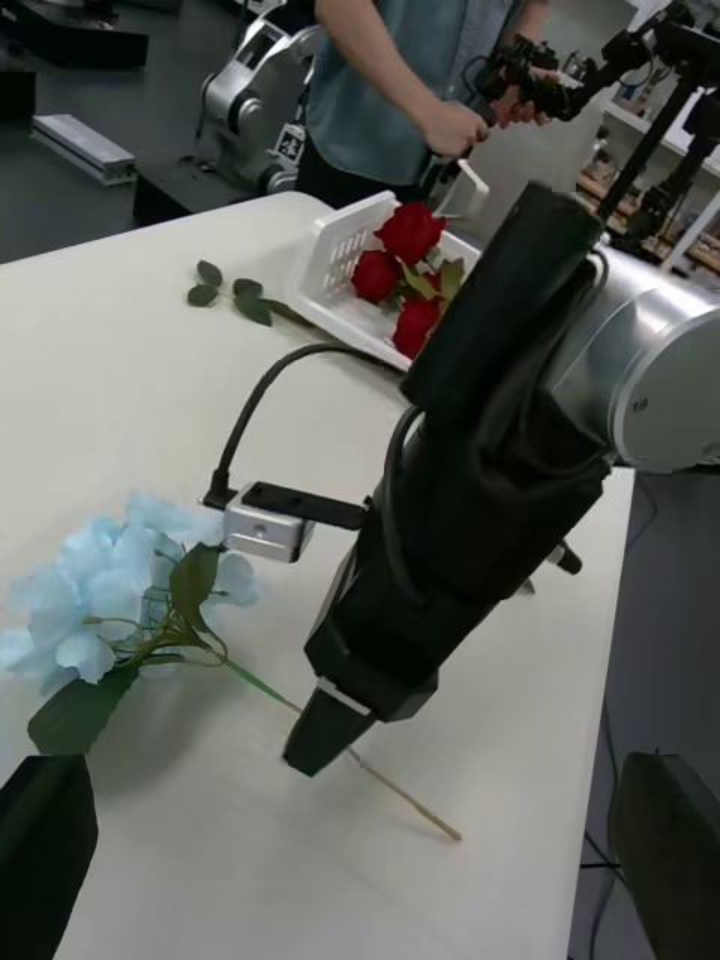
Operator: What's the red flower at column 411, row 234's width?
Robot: 0.072 metres
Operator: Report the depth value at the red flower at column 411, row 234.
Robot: 0.770 metres
